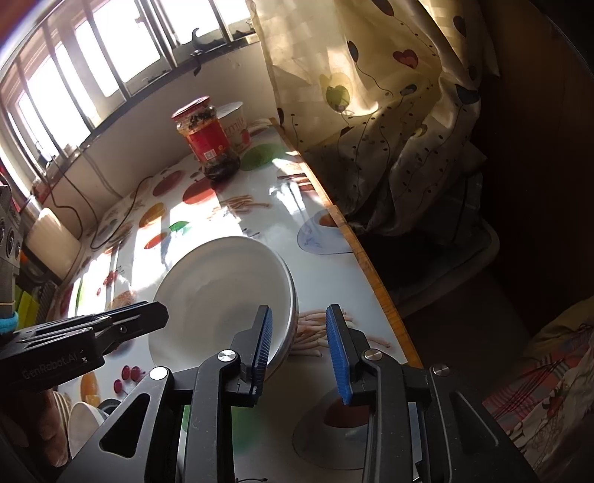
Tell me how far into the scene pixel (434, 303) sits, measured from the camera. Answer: ~57.9cm.
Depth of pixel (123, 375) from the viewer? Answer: ~17.7cm.
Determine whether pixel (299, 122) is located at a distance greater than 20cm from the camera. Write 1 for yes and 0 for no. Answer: 1
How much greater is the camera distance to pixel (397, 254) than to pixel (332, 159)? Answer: ~7.0cm.
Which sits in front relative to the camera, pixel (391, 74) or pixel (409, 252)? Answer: Pixel (391, 74).
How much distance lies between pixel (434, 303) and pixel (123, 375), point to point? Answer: ~73.1cm.
